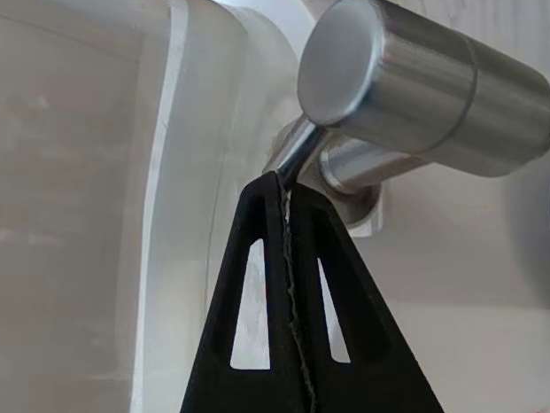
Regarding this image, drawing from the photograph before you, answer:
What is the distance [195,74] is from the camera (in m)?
0.174

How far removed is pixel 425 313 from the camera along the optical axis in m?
0.161

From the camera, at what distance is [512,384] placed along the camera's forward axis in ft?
0.619

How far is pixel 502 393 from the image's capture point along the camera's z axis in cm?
18.8

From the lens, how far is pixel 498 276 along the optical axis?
180 mm

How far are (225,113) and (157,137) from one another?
0.023 meters

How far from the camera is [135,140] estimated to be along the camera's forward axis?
0.552ft

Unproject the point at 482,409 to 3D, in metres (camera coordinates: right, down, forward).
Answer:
(0.065, 0.064, 0.186)

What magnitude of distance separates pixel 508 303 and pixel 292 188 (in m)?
0.093

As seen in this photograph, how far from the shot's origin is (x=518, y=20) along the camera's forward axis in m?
0.403

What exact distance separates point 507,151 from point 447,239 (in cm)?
6.3

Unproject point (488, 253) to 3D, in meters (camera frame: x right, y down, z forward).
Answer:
(0.064, 0.015, 0.180)

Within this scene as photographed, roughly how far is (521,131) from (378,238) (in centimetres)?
5.5

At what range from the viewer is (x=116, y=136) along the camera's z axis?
0.166 metres

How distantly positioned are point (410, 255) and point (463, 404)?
5.5 centimetres

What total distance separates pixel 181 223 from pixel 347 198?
0.171 feet

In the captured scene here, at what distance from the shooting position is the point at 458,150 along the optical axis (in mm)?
111

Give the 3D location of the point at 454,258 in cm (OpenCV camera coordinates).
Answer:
(5.2, 1.5, 17.2)
